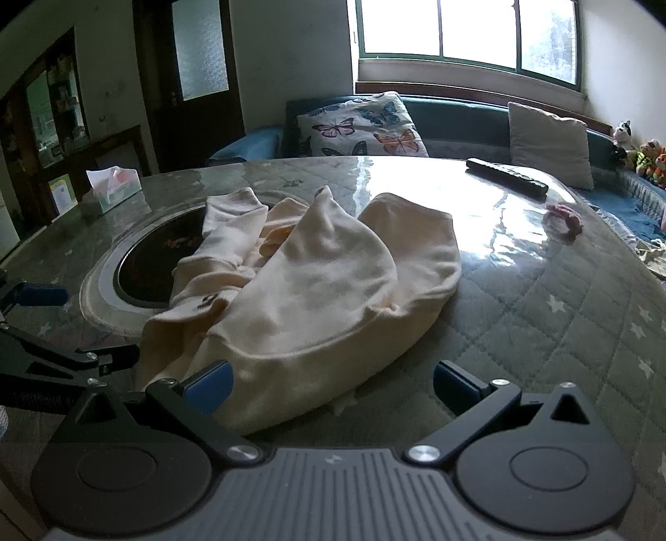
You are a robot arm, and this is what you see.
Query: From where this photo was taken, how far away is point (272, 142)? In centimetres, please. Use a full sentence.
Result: In camera coordinates, point (272, 142) has a depth of 150.7 cm.
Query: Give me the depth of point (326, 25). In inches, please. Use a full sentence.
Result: The distance from the camera to point (326, 25) is 54.1 in.
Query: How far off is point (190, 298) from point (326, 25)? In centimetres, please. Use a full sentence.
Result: Measured point to point, point (326, 25) and point (190, 298) are 199.8 cm apart.
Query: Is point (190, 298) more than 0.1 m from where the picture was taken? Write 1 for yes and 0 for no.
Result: 1
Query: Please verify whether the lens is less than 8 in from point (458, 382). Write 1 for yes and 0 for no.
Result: 1
